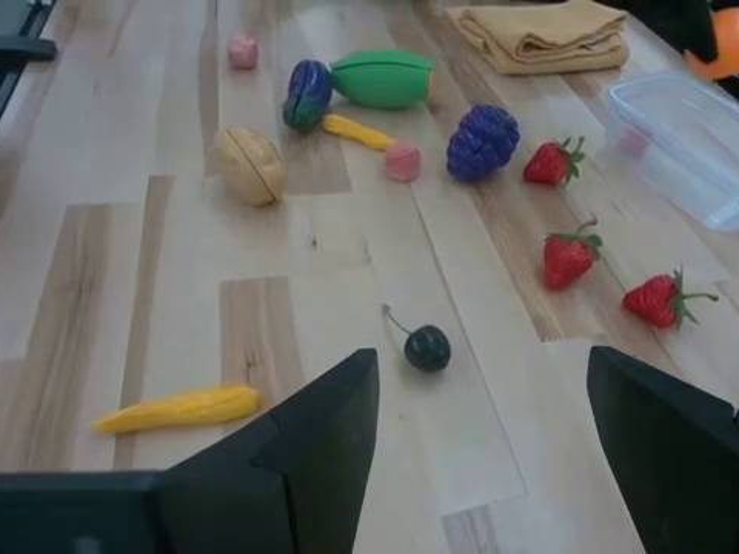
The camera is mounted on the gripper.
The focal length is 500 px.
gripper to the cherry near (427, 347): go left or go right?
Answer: Left
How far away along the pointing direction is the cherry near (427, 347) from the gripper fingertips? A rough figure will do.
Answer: Roughly 14 centimeters
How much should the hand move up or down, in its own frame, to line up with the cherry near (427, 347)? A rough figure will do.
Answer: Down by 7 centimeters
